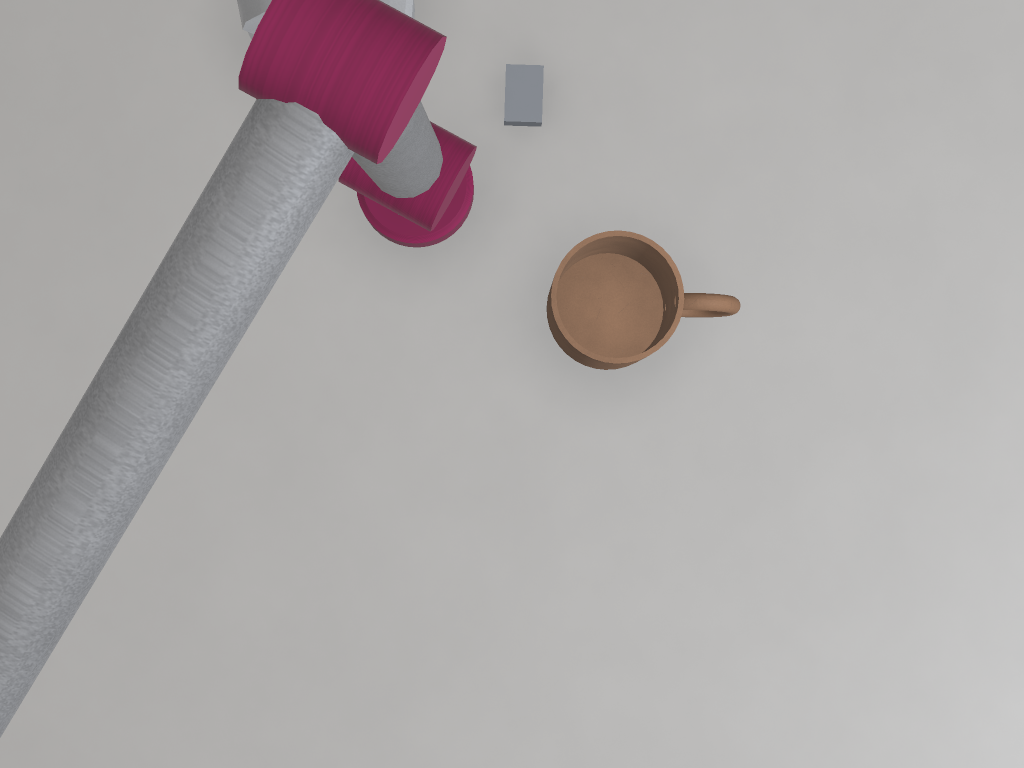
Query: What's the distance to the block near column 523, row 95 from the camera position? Use metres.
Result: 1.26 meters
Query: what is distance of the mug near column 622, row 300 to the camera
Use metres.
Result: 1.27 meters
Query: Please estimate how far the block near column 523, row 95 lies from the mug near column 622, row 300. Use metres.
Result: 0.14 meters
Query: Give the depth of the surface at column 407, row 2 relative to the camera. Use metres.
Result: 1.25 meters
Query: Quick one: the surface at column 247, row 17 nearer the lens than the surface at column 468, row 187? Reply YES or NO.
Result: YES
Query: distance from camera to the surface at column 535, row 110? Use metres.
Result: 1.26 meters
